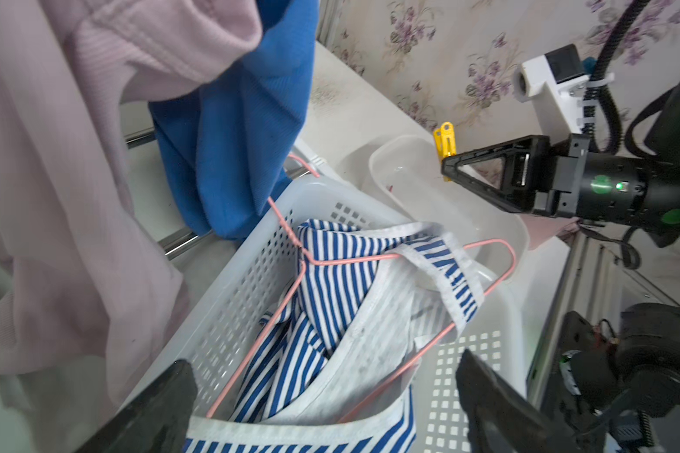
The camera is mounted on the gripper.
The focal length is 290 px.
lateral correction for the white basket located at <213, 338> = left
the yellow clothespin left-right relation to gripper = right
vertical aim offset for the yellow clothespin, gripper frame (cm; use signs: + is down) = -2.0
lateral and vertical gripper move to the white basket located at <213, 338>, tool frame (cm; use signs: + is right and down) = -9.2, 10.5
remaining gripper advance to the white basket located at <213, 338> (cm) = 10.2
